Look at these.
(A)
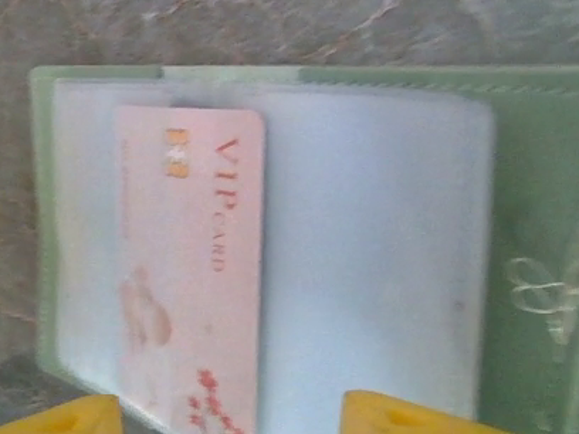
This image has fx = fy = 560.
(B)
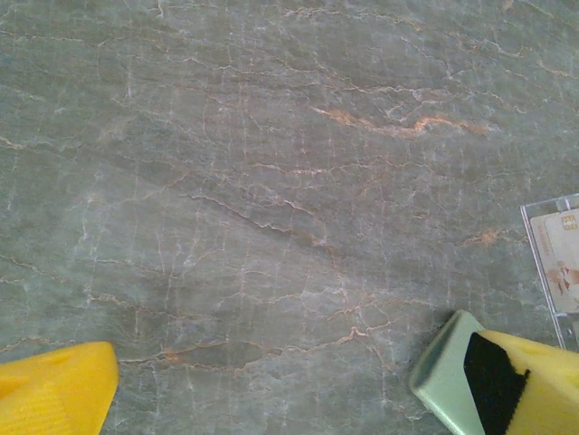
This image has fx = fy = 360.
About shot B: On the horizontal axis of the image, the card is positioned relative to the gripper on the right.
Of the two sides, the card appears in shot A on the left.
